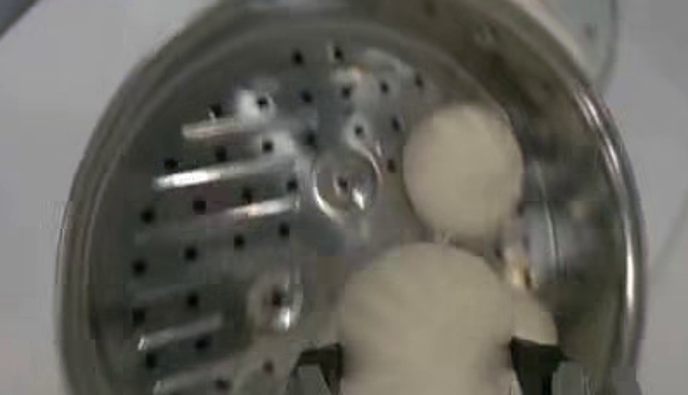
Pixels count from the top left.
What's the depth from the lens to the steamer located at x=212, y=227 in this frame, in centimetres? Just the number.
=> 30.1
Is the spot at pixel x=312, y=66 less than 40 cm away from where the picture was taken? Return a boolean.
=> true
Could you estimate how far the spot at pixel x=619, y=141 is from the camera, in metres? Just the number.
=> 0.311
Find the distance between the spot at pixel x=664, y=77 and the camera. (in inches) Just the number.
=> 24.9
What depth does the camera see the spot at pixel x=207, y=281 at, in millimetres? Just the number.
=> 297
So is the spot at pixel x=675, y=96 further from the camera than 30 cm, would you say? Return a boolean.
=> true
